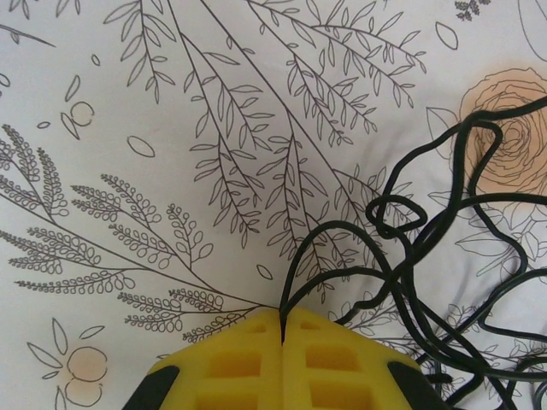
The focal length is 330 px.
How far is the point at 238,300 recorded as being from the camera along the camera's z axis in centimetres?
9.4

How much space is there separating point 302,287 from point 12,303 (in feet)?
0.255

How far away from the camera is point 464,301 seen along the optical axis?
0.102 m

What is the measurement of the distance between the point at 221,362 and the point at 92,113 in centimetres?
6.9

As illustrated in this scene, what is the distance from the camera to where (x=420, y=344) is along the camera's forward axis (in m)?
0.094

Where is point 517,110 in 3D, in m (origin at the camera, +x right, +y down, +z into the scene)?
(0.071, -0.028, 0.098)

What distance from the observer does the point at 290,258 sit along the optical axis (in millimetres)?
94

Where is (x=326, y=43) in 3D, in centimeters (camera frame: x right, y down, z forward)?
(1.3, -4.4, 9.0)

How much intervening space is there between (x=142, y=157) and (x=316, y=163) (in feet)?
0.153

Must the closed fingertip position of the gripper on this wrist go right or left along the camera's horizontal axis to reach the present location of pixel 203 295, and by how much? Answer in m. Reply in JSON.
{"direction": "left", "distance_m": 0.022}

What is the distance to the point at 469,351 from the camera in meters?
0.102

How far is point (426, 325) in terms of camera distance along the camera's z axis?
9.1 cm

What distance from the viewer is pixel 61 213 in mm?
86

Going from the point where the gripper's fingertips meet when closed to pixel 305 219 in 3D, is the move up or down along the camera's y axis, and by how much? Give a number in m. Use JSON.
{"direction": "up", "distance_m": 0.030}

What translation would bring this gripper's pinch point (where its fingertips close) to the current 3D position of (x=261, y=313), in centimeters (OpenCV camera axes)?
(-0.6, -0.4, 0.1)

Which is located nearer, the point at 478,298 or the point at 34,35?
the point at 34,35

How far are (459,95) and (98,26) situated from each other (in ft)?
0.326

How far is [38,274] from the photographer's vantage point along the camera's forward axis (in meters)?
0.087

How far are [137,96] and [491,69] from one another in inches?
3.92

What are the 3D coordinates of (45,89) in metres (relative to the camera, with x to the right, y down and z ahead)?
(-0.058, -0.029, 0.083)

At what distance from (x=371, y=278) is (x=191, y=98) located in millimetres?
71

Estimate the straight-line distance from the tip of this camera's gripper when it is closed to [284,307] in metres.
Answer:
0.006

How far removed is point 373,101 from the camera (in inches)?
3.65
